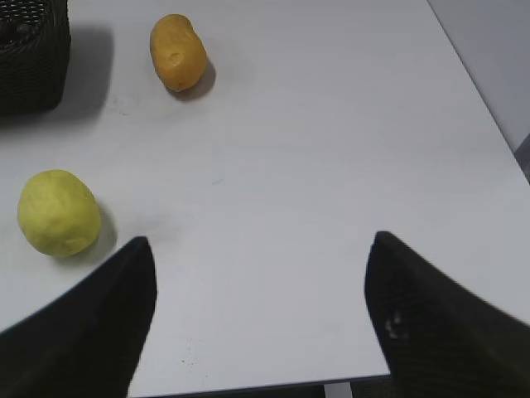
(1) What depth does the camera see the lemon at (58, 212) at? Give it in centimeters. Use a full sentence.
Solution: The camera sees the lemon at (58, 212) at a depth of 31.2 centimeters.
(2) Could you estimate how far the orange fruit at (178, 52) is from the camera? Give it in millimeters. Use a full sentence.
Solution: Along the camera's viewing axis, the orange fruit at (178, 52) is 409 millimeters out.
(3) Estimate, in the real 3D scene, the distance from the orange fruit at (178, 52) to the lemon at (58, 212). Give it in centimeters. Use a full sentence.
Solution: The real-world distance between the orange fruit at (178, 52) and the lemon at (58, 212) is approximately 19.5 centimeters.
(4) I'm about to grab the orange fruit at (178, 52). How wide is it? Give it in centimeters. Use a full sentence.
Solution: From the image, the width of the orange fruit at (178, 52) is estimated at 5.4 centimeters.
